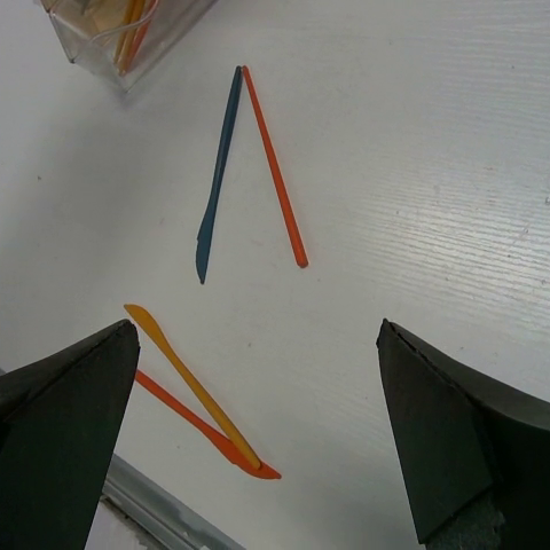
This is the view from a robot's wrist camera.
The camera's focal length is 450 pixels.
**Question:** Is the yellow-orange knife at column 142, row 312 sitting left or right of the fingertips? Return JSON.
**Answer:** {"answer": "left"}

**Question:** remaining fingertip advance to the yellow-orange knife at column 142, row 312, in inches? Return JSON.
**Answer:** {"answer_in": 5.8}

